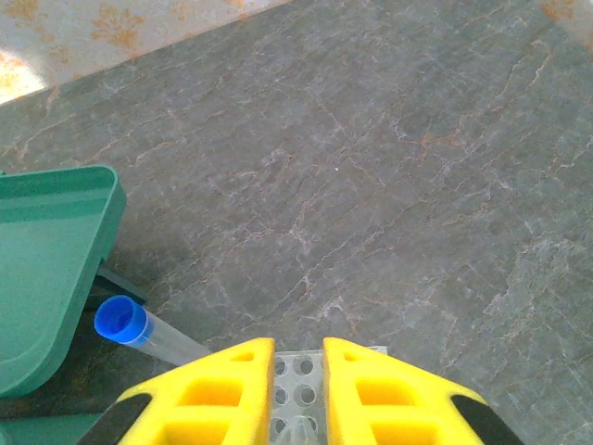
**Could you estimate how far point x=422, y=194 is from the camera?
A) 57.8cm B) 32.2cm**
B)

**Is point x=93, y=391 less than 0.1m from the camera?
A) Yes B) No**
B)

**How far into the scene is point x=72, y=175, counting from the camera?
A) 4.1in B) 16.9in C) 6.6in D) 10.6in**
D)

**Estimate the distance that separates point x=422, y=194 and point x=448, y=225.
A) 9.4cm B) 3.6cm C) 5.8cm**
B)

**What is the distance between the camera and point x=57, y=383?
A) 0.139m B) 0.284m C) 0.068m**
B)

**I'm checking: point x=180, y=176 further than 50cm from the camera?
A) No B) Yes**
A)

